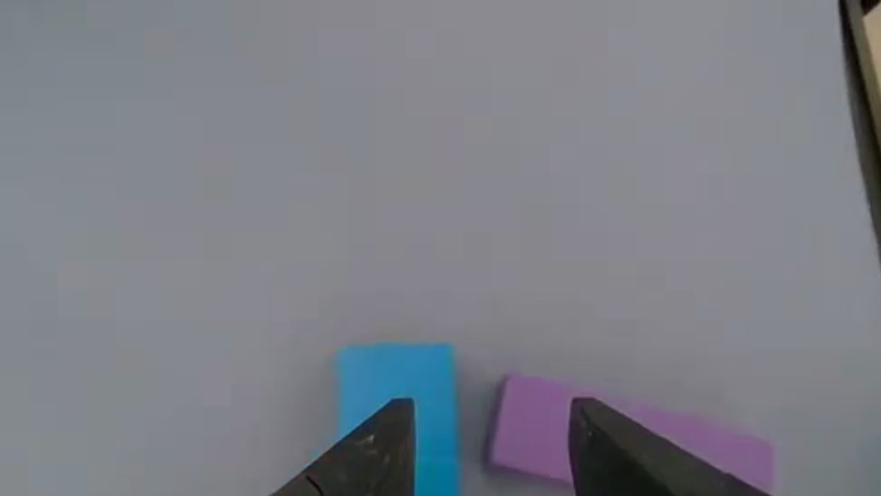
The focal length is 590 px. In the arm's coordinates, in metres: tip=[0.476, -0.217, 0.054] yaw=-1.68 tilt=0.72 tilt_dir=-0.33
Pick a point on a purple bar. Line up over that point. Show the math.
Purple bar: pixel (539, 428)
Spot straight below the gripper: (458, 457)
Error right in the picture ~ 0.019 m
Error up in the picture ~ 0.007 m
Picture right, in the arm's axes = (cos(yaw), sin(yaw)) = (cos(-1.68), sin(-1.68)) = (-0.109, -0.994)
Picture up, in the arm's axes = (-sin(yaw), cos(yaw)) = (0.994, -0.109)
Move = error right * picture right + error up * picture up = 0.019 * (-0.109, -0.994) + 0.007 * (0.994, -0.109) = (0.005, -0.020) m
Target = tip + move = (0.476, -0.217) + (0.005, -0.020) = (0.481, -0.237) m
Distance to move = sqrt(0.005**2 + (-0.020)**2) = 0.021 m
Already lined up (within 0.02 m)? 0.021 >= 0.02, so no
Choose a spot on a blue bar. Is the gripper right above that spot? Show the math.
Blue bar: pixel (433, 453)
Spot straight below the gripper: (458, 457)
Error right in the picture ~ -0.006 m
Error up in the picture ~ 0.000 m
Picture right, in the arm's axes = (cos(yaw), sin(yaw)) = (cos(-1.68), sin(-1.68)) = (-0.109, -0.994)
Picture up, in the arm's axes = (-sin(yaw), cos(yaw)) = (0.994, -0.109)
Move = error right * picture right + error up * picture up = -0.006 * (-0.109, -0.994) + 0.000 * (0.994, -0.109) = (0.001, 0.006) m
Target = tip + move = (0.476, -0.217) + (0.001, 0.006) = (0.477, -0.211) m
Distance to move = sqrt(0.001**2 + 0.006**2) = 0.006 m
Lined up (within 0.02 m)? 0.006 < 0.02, so yes
